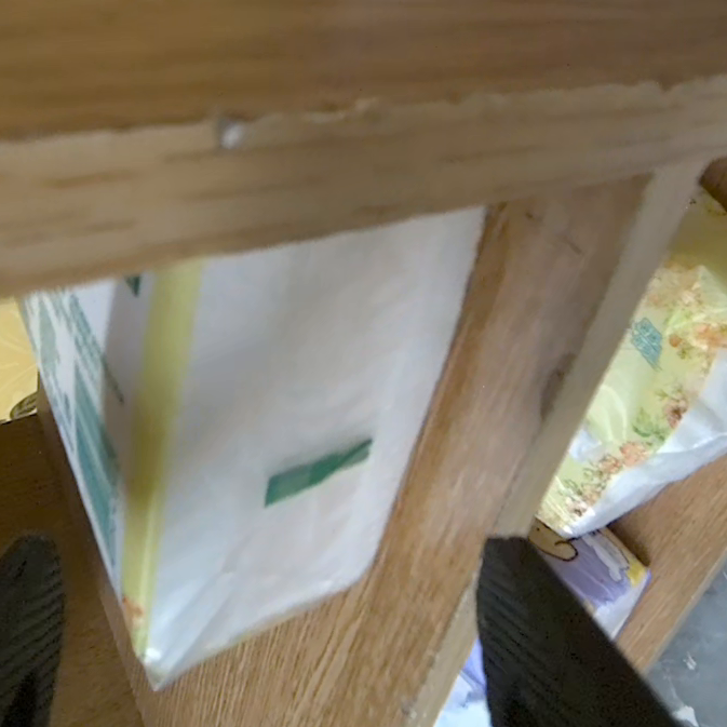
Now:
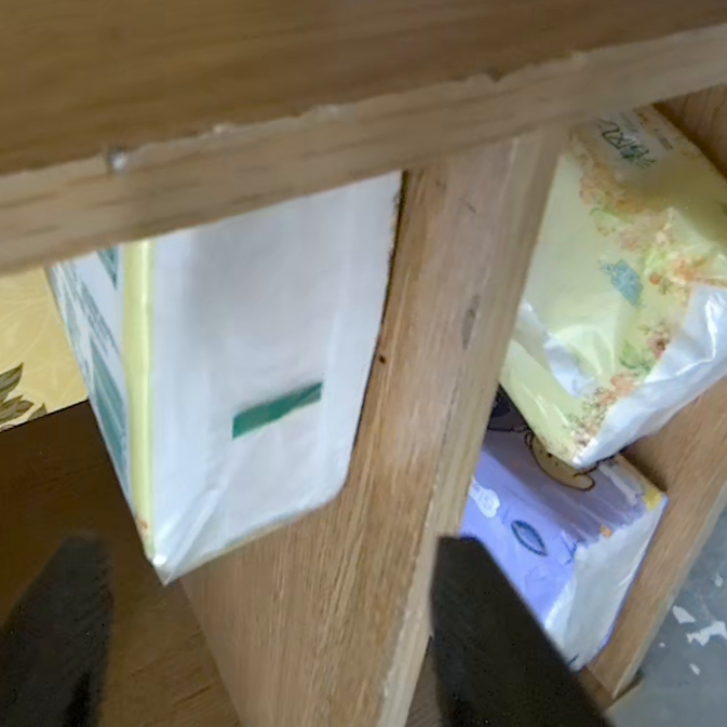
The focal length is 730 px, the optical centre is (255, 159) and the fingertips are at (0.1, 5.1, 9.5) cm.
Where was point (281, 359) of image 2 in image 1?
[333, 406]
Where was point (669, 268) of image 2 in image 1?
[691, 331]
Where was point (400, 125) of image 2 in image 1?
[557, 133]
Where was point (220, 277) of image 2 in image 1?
[280, 304]
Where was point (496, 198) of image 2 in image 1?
[616, 238]
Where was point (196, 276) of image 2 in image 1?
[251, 301]
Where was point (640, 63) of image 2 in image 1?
out of view
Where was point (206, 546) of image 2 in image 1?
[210, 641]
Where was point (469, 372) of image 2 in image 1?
[543, 442]
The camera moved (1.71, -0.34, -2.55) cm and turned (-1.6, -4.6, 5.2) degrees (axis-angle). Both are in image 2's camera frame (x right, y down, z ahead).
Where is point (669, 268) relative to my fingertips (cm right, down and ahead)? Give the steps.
Same point in image 1: (691, 331)
Lens distortion: small
Corrected for the turn = (691, 331) rotated by (1.6, 4.6, -5.2) degrees = (786, 274)
Disparity in x = 786 − 669 = 117 px
Pixels from centre = 786 − 255 = 531 px
Depth = (focal length × move right − pixels from centre × move ahead) ÷ disparity = (730 × 1.71 − 531 × (-2.55)) ÷ 117 = (1248.3 − (-1354.05)) ÷ 117 = 2602.35 ÷ 117 = 22.2 cm
Right of the camera ≈ 12.5 cm
Down from the camera ≈ 3.1 cm
Offset = (right, down, depth) − fingertips = (12.5, 3.1, 22.2) − (0.1, 5.1, 9.5) = (12.4, -2.0, 12.7) cm
Would the fingertips close on that exact spot? no
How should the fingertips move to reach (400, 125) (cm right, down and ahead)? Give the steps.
Same point in image 1: (557, 133)
Lens distortion: small
Corrected for the turn = (557, 133) rotated by (1.6, 4.6, -5.2) degrees = (624, 80)
Disparity in x = 624 − 400 = 224 px
Pixels from centre = 624 − 255 = 369 px
Depth = (focal length × move right − pixels from centre × move ahead) ÷ disparity = (730 × 1.71 − 369 × (-2.55)) ÷ 224 = (1248.3 − (-940.95)) ÷ 224 = 2189.25 ÷ 224 = 9.8 cm
Right of the camera = (x − centre x) × depth ÷ focal length = (400 − 255) × 9.8 ÷ 730 = 1.9 cm
Down from the camera = (y − centre y) × depth ÷ focal length = (125 − 159) × 9.8 ÷ 730 = -0.5 cm
Offset = (right, down, depth) − fingertips = (1.9, -0.5, 9.8) − (0.1, 5.1, 9.5) = (1.8, -5.6, 0.3) cm
Would the fingertips close on that exact spot? no
